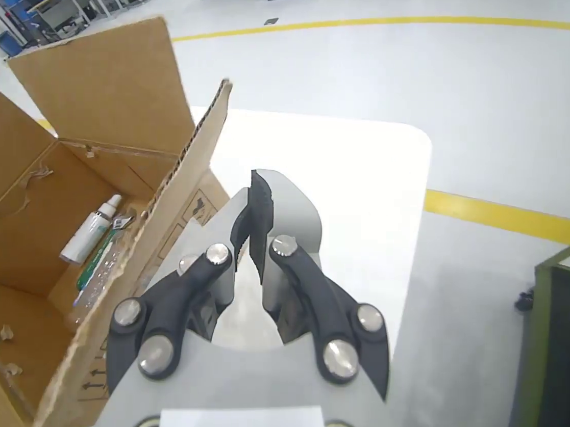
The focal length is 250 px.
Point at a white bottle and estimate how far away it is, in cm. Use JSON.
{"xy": [91, 230], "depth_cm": 42.0}
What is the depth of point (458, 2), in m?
1.557
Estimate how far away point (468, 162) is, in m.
0.934
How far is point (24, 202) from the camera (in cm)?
35.5
